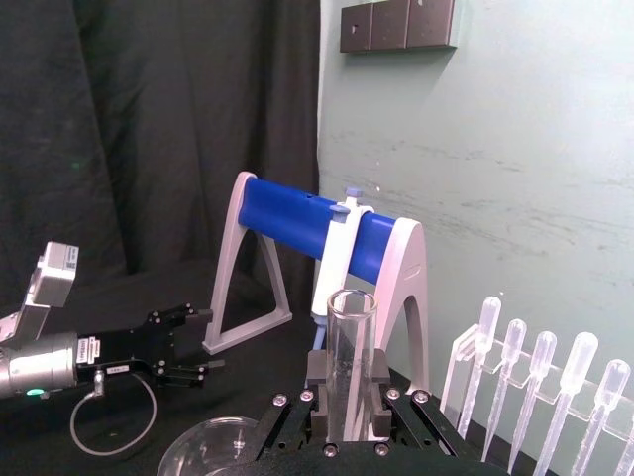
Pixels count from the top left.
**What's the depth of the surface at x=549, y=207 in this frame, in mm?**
Roughly 650 millimetres.

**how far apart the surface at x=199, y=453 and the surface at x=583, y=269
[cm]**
It comes to 63.1 centimetres.

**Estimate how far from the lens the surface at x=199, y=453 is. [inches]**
Around 13.3 inches.

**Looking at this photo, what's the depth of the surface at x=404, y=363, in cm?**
Its depth is about 97.1 centimetres.

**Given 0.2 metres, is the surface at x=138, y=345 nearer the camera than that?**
nope

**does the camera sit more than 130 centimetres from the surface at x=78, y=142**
nope

